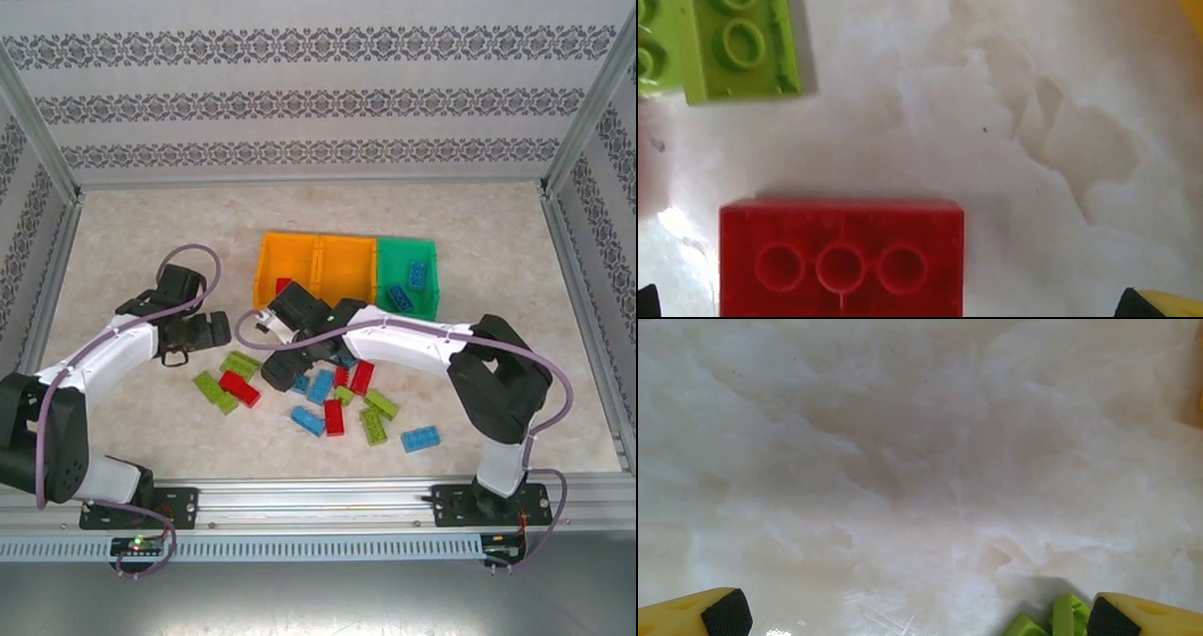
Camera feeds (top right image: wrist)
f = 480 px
How much left-right adjustment before the fingers are lined up with the red rectangular plastic brick near column 842, row 264 in cm?
Left by 1.0 cm.
The red rectangular plastic brick near column 842, row 264 — depth?
[1] 12.3 cm [2] 22.3 cm
1
